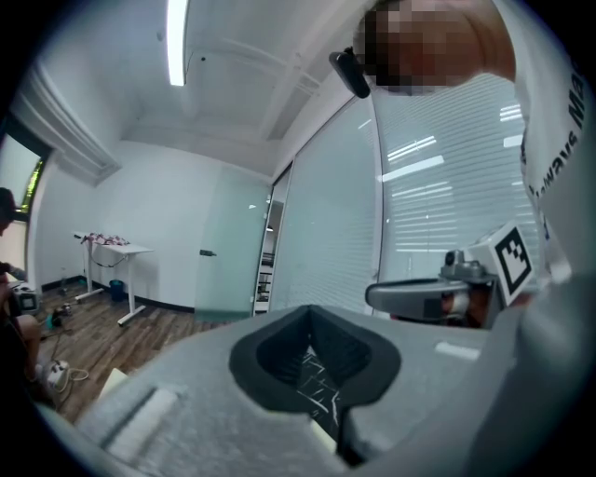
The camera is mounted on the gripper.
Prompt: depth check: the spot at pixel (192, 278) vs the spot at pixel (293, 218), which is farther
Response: The spot at pixel (192, 278)

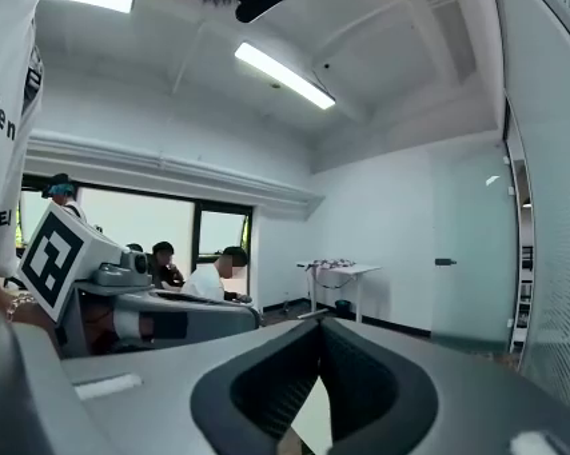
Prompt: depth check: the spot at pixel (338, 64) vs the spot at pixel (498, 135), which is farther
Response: The spot at pixel (338, 64)

